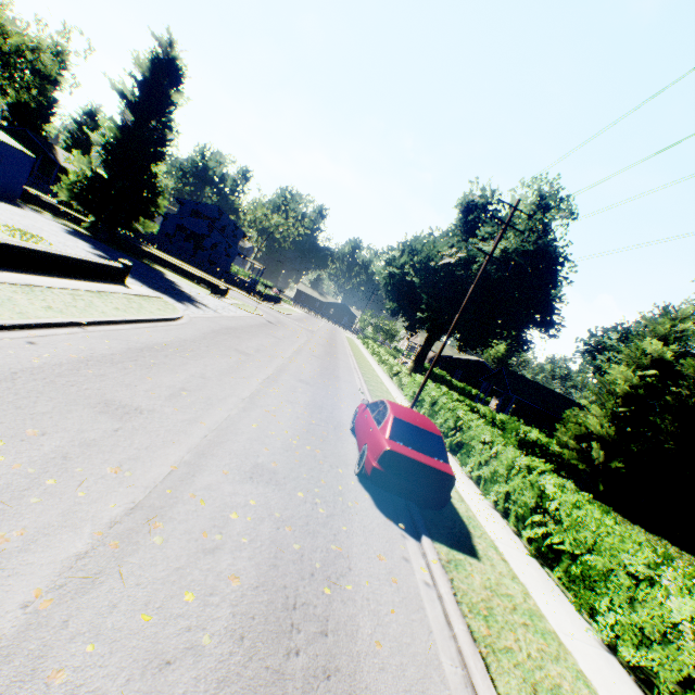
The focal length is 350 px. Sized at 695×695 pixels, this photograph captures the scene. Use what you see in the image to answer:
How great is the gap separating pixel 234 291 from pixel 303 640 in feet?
132

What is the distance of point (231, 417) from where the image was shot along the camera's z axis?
7637mm

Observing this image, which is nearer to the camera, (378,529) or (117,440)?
(117,440)

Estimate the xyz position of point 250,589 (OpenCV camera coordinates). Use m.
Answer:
(-1.05, 2.61, 3.75)

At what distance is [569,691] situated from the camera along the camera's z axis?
14.5 ft

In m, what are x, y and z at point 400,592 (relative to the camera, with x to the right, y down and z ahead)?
(0.74, 3.42, 4.85)

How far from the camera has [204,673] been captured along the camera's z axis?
2.81 meters

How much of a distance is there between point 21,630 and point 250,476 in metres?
3.36

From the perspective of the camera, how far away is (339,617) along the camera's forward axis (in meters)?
3.96

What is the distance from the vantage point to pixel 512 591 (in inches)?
238

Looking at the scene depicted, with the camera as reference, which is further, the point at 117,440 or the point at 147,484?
the point at 117,440

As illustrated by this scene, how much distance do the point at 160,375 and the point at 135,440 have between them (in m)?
3.04

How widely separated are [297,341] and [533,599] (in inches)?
801

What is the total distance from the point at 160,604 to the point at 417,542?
179 inches

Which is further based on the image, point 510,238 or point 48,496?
point 510,238

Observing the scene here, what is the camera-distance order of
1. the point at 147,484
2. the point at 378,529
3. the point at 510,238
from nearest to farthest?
the point at 147,484 < the point at 378,529 < the point at 510,238

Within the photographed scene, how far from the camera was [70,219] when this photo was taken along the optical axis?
28.5 metres

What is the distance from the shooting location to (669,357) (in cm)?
2027

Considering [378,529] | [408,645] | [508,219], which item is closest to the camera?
[408,645]

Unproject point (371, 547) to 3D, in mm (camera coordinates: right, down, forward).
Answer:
(389, 3187, 5527)

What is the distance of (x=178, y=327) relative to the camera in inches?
509

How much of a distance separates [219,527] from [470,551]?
4.94m

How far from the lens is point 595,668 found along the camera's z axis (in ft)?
16.8
